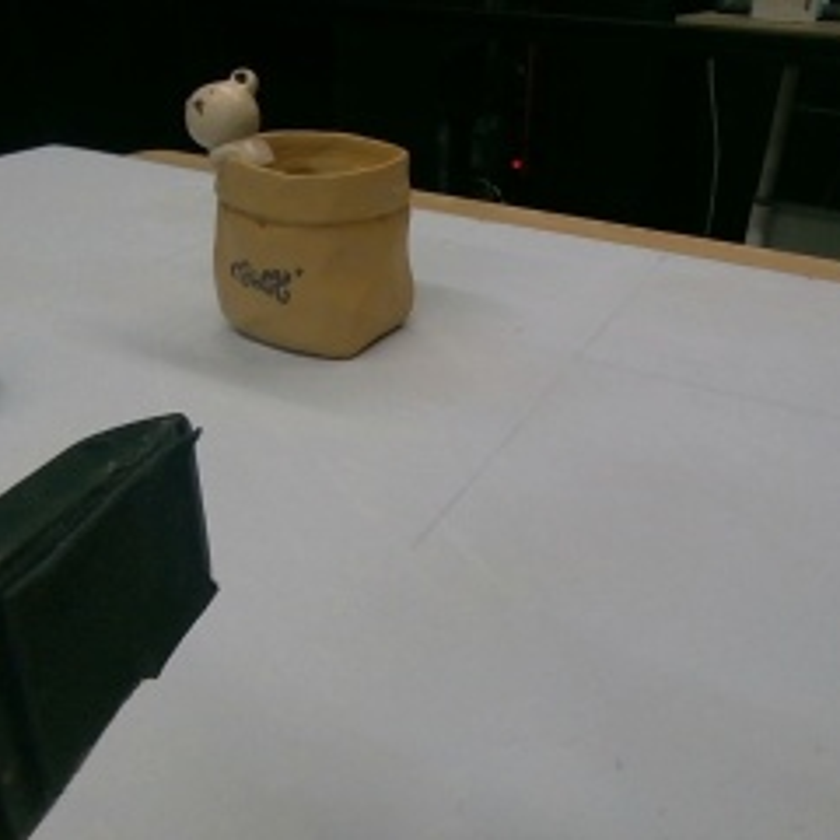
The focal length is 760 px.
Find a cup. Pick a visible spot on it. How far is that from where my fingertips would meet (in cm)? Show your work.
Where the fingertips would meet: pixel (573, 464), depth: about 11.2 cm
Cup: pixel (306, 246), depth: about 29.0 cm
Forward = object depth - fingertip depth = 29.0 - 11.2 = 17.8 cm
Right of the fingertips: about -8.8 cm
Down from the fingertips: about -7.3 cm
Straight-line distance = sqrt(forward^2 + right^2 + down^2) = sqrt(17.8^2 + (-8.8)^2 + (-7.3)^2) = 21.2 cm
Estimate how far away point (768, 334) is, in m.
0.354
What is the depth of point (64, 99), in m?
1.345
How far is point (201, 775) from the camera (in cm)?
15.9
